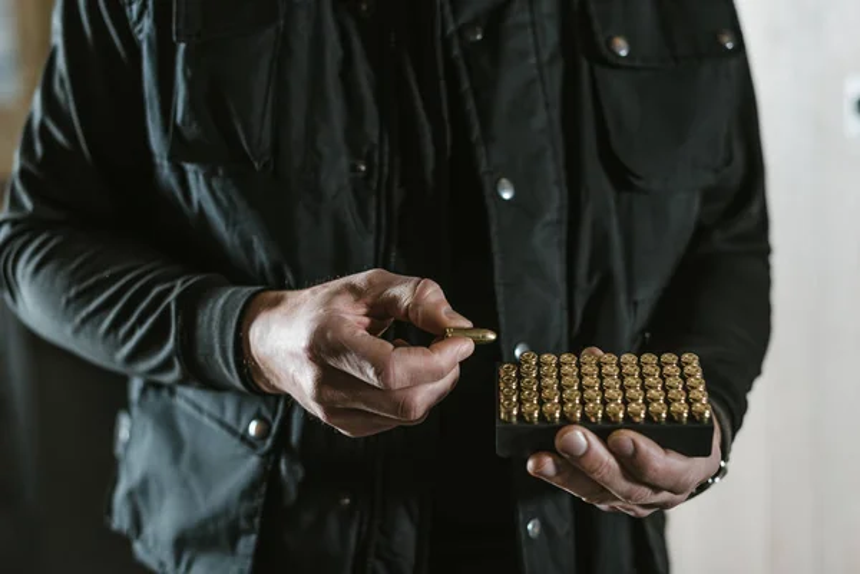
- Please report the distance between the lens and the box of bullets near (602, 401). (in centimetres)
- Estimated at 83.1 centimetres.
